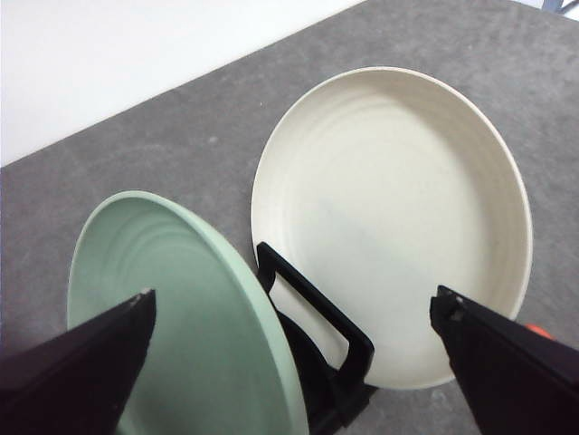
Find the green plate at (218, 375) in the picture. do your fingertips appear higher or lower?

higher

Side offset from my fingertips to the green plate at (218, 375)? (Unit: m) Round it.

0.04 m to the left

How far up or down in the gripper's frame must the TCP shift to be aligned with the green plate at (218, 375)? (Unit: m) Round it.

0.08 m down

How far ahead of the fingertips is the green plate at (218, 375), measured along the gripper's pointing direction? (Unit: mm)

55 mm

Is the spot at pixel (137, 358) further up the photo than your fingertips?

no

